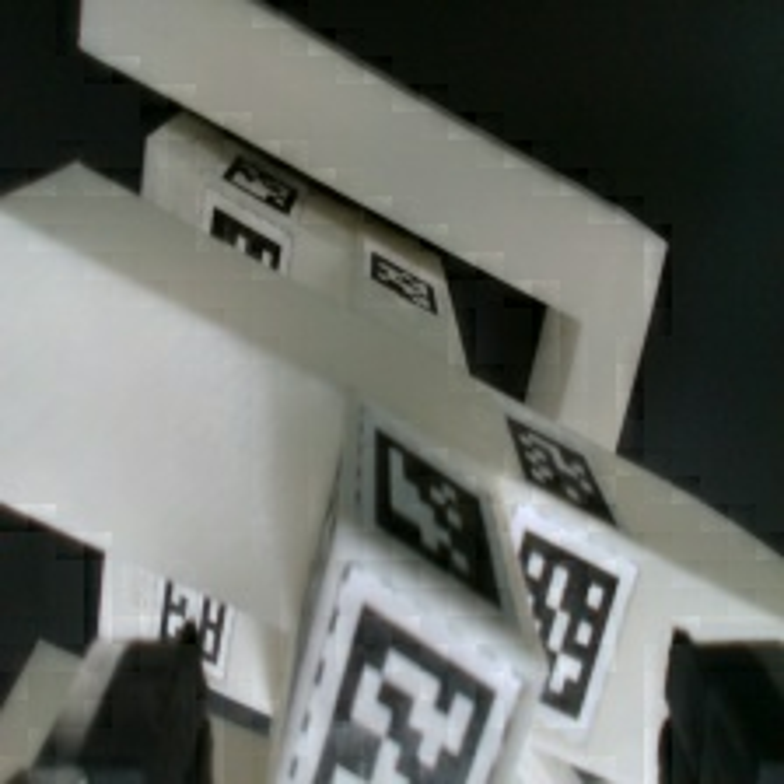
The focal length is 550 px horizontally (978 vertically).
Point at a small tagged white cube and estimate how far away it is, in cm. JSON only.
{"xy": [421, 659], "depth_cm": 7.4}
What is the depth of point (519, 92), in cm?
18.3
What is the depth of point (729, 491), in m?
0.212
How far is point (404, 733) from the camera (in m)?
0.076
